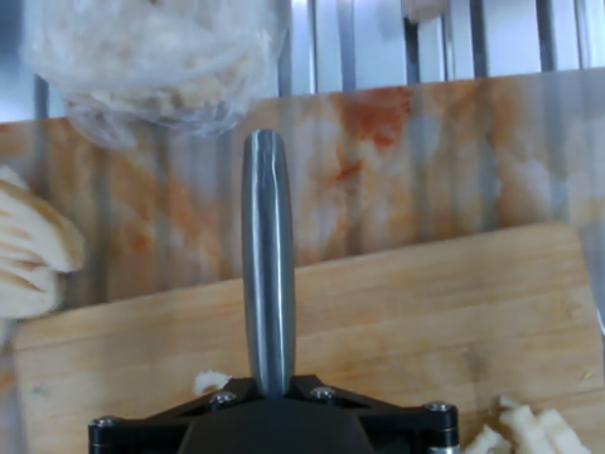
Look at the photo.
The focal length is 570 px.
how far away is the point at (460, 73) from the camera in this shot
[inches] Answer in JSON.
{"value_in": 14}

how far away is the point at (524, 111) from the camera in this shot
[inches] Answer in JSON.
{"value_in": 14}

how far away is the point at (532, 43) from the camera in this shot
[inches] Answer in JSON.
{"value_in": 14}

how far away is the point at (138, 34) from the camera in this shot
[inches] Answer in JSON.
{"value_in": 12}

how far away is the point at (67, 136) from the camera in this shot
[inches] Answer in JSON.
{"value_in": 15}

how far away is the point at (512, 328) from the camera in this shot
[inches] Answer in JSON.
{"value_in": 13}

